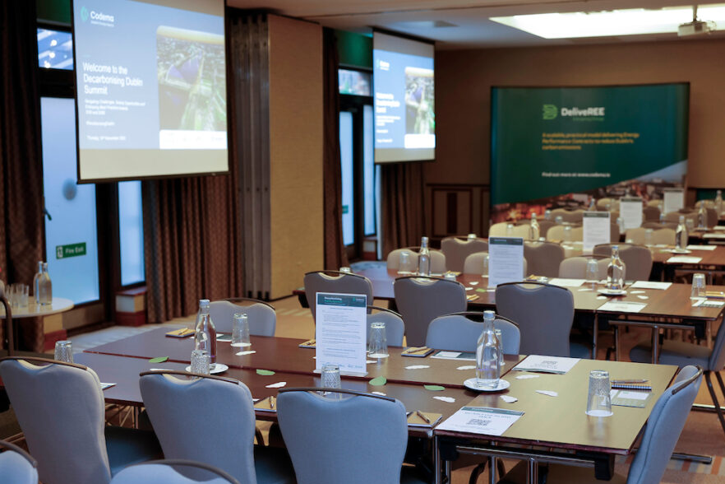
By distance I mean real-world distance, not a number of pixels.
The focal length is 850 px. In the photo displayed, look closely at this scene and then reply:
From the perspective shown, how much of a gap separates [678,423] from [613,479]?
1.40ft

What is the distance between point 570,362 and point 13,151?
196 inches

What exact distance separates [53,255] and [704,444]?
17.8 ft

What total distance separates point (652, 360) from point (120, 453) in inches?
120

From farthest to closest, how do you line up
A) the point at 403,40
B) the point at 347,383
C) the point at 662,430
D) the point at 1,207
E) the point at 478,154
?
1. the point at 478,154
2. the point at 403,40
3. the point at 1,207
4. the point at 347,383
5. the point at 662,430

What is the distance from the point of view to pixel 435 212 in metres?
14.3

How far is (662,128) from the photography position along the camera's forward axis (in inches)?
468

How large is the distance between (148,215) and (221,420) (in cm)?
570

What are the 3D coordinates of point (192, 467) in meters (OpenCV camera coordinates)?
(-0.40, 0.54, 2.03)

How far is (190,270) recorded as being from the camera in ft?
28.0

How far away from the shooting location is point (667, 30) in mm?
11870

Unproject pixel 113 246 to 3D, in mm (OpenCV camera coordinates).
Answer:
(-2330, 42, 8017)

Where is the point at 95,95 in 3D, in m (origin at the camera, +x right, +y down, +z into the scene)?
(-2.07, -1.14, 6.62)

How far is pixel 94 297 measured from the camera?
26.3 feet

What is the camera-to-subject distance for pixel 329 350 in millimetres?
3380

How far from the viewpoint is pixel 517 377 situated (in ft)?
10.9

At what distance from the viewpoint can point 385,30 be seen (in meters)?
11.1

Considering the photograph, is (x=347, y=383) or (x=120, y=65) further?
(x=120, y=65)

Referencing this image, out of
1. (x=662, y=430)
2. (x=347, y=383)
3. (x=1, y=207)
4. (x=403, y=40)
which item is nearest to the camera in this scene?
(x=662, y=430)

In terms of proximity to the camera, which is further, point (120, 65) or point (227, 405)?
point (120, 65)

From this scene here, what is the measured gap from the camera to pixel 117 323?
8061mm

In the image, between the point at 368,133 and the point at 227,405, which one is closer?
the point at 227,405

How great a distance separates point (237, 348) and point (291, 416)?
4.25 feet
